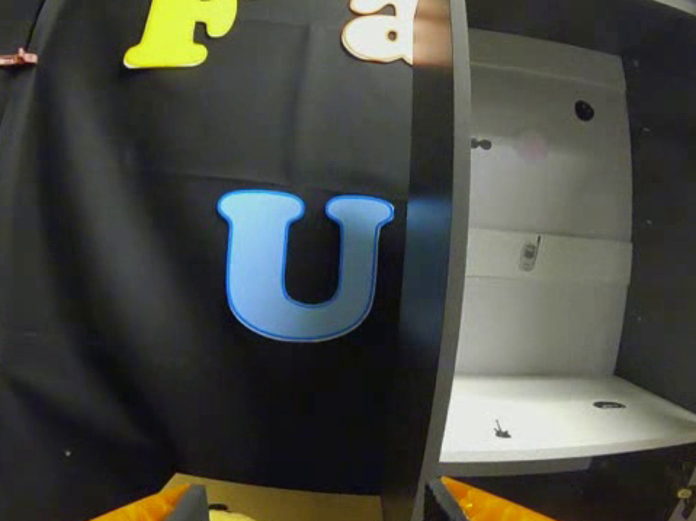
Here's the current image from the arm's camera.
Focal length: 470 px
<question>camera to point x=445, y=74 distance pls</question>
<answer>415 mm</answer>
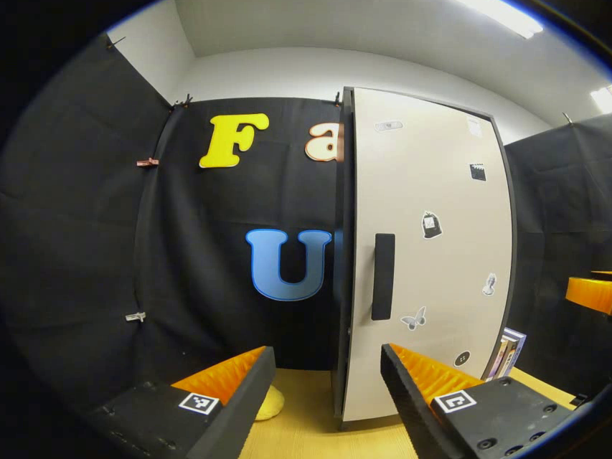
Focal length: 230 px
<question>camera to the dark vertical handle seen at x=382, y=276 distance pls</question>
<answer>348 mm</answer>
